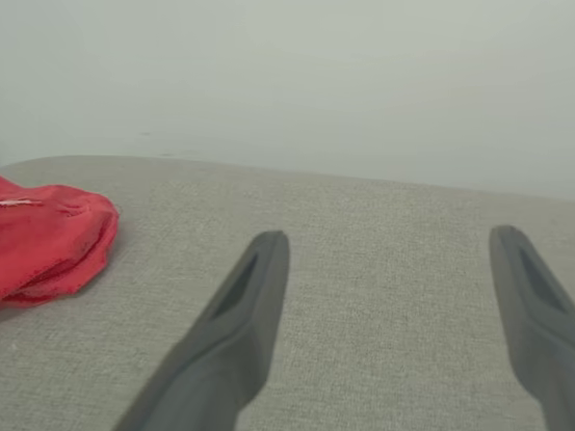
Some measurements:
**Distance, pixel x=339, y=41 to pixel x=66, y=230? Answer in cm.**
~40.2 centimeters

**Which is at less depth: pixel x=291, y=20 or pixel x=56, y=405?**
pixel x=56, y=405

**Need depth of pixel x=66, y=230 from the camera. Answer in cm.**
~34.6 centimeters

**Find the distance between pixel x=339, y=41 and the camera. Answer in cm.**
~62.0 centimeters

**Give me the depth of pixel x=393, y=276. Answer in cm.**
~33.6 centimeters

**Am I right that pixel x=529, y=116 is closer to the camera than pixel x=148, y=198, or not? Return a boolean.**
false

